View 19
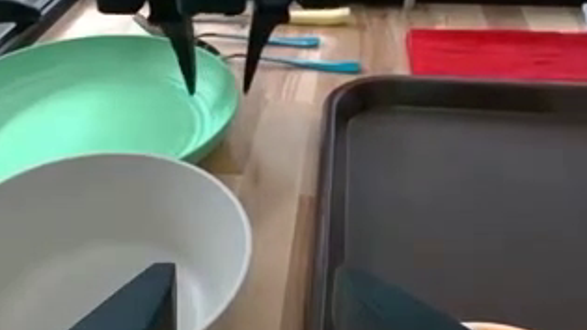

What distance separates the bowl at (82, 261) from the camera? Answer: 0.370 meters
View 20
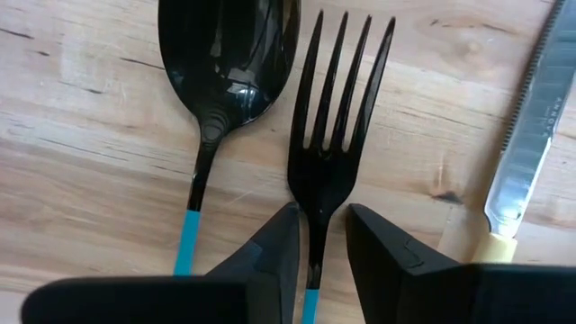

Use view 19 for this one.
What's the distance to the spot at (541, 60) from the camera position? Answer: 0.622 meters
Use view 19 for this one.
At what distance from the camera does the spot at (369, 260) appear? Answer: 0.393 meters
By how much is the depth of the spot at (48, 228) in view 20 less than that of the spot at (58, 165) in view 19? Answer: 0.249 meters
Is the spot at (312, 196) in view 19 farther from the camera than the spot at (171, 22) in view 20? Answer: yes
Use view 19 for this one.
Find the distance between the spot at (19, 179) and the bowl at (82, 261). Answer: 0.066 meters
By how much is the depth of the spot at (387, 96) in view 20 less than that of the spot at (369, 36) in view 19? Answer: 0.581 meters
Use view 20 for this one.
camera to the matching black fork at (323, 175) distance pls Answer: 0.104 meters
